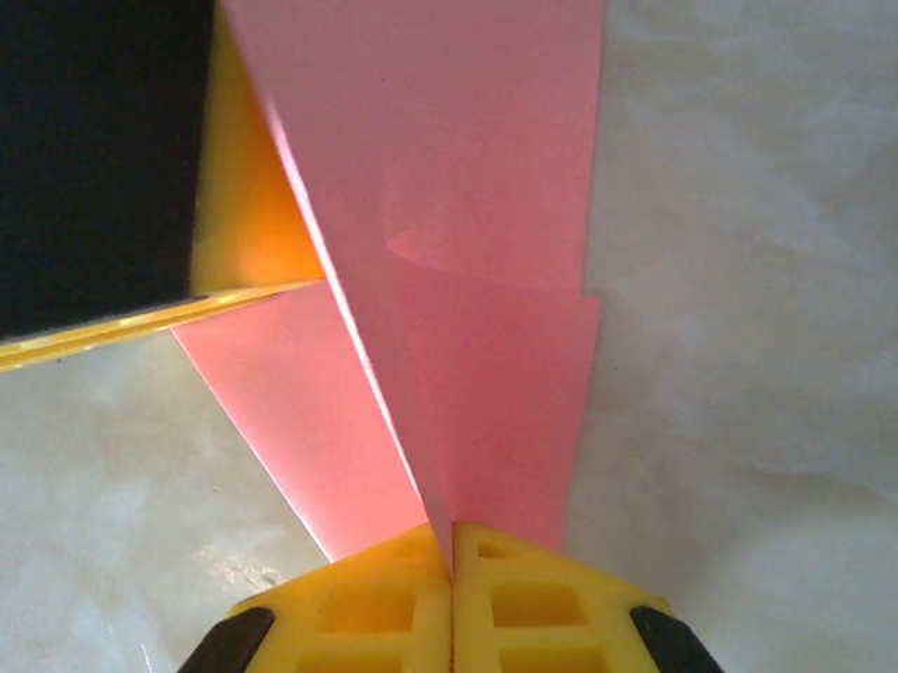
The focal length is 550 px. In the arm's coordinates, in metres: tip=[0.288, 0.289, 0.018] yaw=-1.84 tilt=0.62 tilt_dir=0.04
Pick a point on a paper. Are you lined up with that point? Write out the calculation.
Paper: at (477, 281)
Spot straight below the gripper: (462, 539)
Error right in the picture ≈ 0.003 m
Error up in the picture ≈ 0.048 m
Picture right, in the arm's axes = (cos(yaw), sin(yaw)) = (cos(-1.84), sin(-1.84)) = (-0.266, -0.964)
Picture up, in the arm's axes = (-sin(yaw), cos(yaw)) = (0.964, -0.266)
Move = error right · picture right + error up · picture up = 0.003 · (-0.266, -0.964) + 0.048 · (0.964, -0.266) = (0.045, -0.016) m
New position = tip + move = (0.288, 0.289) + (0.045, -0.016) = (0.333, 0.273) m
Length of the move = √(0.045² + (-0.016)²) = 0.048 m
Lined up (within 0.02 m)? 0.048 ≥ 0.02, so no
